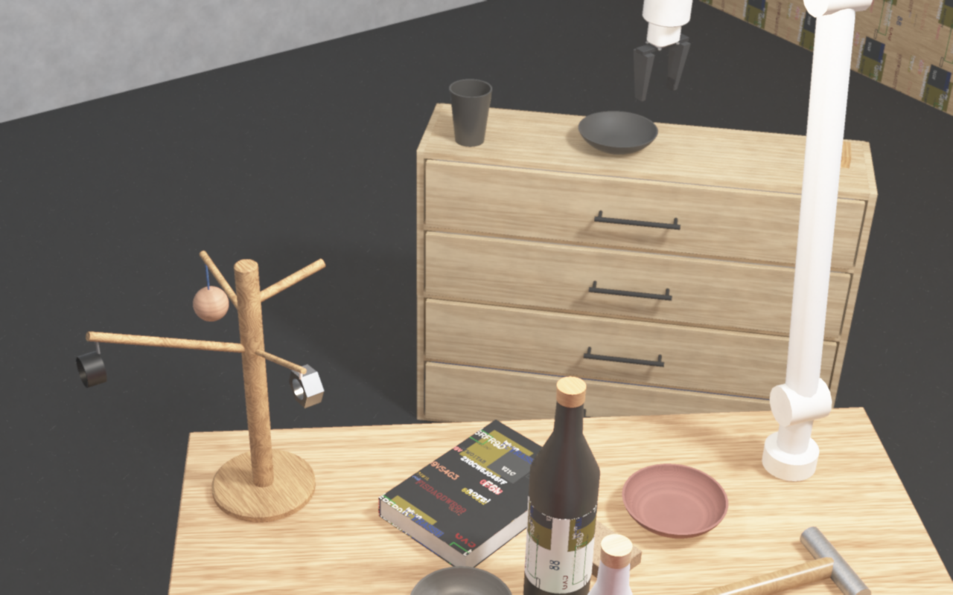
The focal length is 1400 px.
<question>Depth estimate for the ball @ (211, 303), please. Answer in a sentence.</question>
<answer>The depth of the ball @ (211, 303) is 1.69 m.</answer>
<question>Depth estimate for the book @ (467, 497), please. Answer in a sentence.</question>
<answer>The depth of the book @ (467, 497) is 1.70 m.</answer>
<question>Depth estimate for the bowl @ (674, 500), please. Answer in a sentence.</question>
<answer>The depth of the bowl @ (674, 500) is 1.74 m.</answer>
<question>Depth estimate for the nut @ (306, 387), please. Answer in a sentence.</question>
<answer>The depth of the nut @ (306, 387) is 1.53 m.</answer>
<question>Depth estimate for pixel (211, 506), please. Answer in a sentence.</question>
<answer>The depth of pixel (211, 506) is 1.72 m.</answer>
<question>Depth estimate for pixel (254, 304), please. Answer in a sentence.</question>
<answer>The depth of pixel (254, 304) is 1.58 m.</answer>
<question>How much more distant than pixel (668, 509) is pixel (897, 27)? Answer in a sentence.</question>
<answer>The additional distance from the camera to pixel (897, 27), beyond pixel (668, 509), is 2.84 m.</answer>
